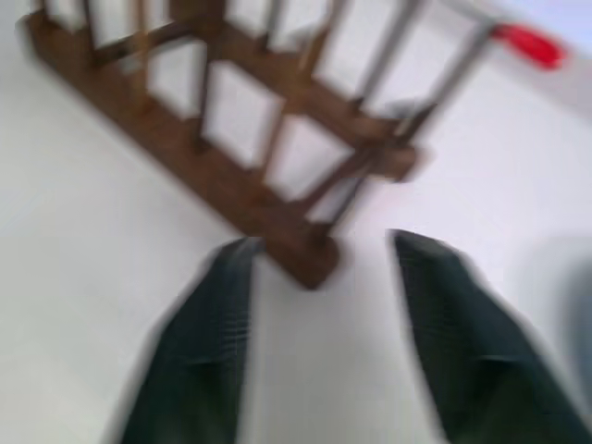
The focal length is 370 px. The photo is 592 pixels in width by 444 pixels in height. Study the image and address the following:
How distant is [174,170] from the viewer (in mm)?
188

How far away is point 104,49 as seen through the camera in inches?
7.54

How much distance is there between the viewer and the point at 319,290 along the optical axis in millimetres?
169

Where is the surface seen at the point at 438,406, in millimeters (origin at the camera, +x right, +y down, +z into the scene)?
(30, 38, 74)

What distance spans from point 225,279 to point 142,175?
139mm

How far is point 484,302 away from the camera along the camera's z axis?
2.68 inches

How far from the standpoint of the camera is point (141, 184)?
0.620 feet

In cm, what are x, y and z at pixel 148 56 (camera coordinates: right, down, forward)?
(-6.5, -7.6, 16.6)

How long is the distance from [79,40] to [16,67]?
4.7cm

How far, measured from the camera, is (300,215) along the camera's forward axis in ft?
0.569

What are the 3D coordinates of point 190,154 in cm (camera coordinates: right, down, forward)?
(-5.1, -3.3, 18.3)

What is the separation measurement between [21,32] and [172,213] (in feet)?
0.550

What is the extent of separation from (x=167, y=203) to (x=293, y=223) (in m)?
0.067

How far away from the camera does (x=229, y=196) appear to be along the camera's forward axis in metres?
0.174

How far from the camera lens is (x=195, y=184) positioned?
0.184m

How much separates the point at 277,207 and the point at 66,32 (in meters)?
0.157

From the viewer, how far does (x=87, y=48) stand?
186mm
